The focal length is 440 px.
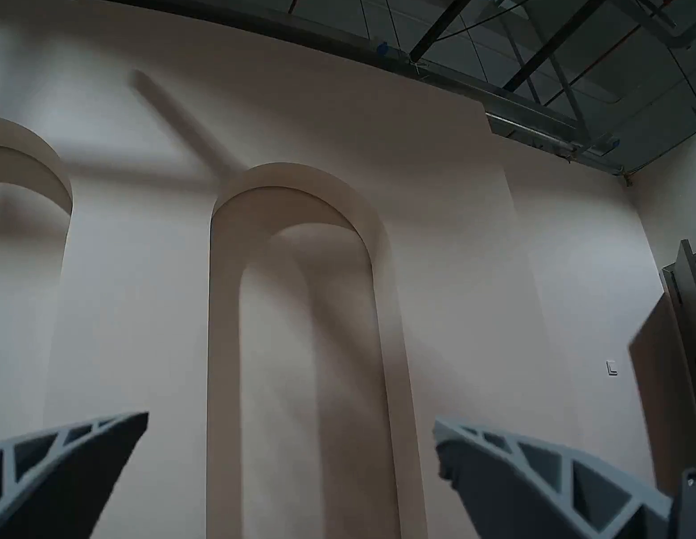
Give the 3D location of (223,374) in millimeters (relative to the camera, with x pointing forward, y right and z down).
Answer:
(1580, -463, 396)

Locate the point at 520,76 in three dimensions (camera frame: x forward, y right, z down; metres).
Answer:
(3.013, 1.195, -1.326)

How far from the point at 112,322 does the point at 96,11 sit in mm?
1491

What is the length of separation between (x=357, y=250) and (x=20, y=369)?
58.76 inches

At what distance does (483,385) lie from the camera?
1.876m

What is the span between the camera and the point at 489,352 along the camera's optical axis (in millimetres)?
1967

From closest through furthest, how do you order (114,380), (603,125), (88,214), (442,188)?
(114,380) → (88,214) → (442,188) → (603,125)

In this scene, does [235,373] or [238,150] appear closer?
[235,373]

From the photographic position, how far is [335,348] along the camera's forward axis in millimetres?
1845

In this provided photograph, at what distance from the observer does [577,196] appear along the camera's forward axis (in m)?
3.326

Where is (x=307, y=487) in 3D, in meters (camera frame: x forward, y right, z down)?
(1.551, -0.135, 0.818)

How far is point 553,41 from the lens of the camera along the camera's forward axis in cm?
339.9

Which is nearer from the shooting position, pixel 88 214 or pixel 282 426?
pixel 88 214

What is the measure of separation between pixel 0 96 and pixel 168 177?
73.2 centimetres

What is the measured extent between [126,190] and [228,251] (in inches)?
18.98

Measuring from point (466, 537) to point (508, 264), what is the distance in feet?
4.307

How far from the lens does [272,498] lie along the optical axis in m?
1.478

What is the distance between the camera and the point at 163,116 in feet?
5.574

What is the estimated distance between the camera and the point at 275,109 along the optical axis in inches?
78.48

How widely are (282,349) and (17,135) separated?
4.391ft

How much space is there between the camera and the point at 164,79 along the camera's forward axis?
1777 millimetres

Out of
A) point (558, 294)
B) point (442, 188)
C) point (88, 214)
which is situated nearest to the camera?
point (88, 214)

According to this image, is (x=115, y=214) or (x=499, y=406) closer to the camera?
(x=115, y=214)
